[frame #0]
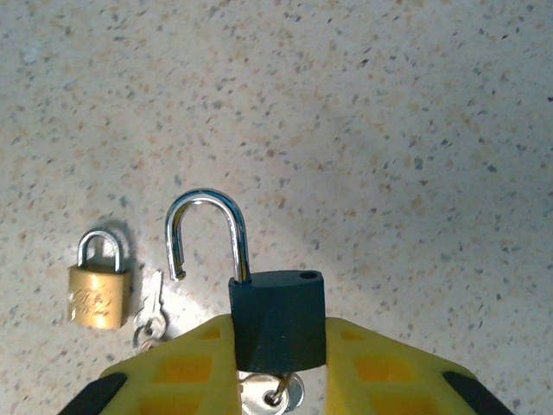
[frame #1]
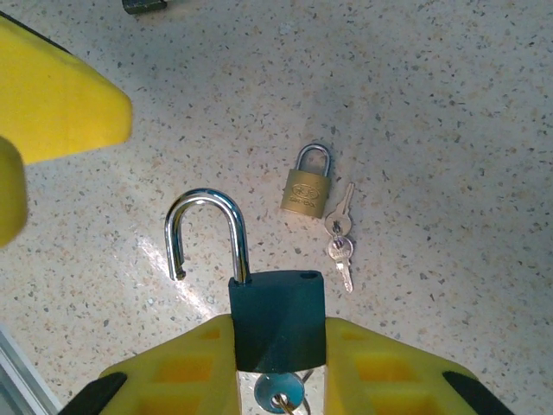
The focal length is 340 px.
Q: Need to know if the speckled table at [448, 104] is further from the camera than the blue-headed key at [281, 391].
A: Yes
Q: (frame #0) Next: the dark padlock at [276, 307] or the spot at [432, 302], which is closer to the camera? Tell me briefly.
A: Looks like the dark padlock at [276, 307].
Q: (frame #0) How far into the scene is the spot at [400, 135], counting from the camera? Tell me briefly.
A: I'd estimate 13.3 centimetres.
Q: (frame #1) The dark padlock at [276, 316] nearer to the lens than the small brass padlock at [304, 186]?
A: Yes
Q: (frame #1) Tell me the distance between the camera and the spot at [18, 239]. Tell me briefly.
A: It's about 24.1 centimetres away.
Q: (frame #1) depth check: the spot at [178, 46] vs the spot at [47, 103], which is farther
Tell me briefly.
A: The spot at [178, 46], I'd say.
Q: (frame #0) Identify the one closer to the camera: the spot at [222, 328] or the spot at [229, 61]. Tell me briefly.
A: It's the spot at [222, 328].
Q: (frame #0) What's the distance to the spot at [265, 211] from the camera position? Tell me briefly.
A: Estimated at 14.1 centimetres.
